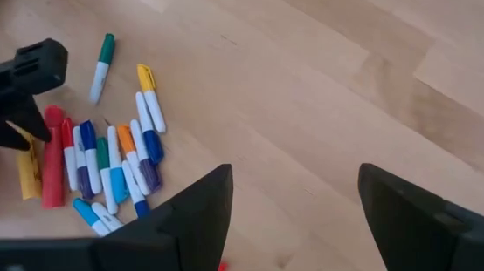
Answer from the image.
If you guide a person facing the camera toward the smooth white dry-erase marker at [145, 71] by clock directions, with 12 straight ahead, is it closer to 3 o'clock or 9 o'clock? 3 o'clock.
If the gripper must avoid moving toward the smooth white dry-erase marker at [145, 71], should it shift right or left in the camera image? Right.
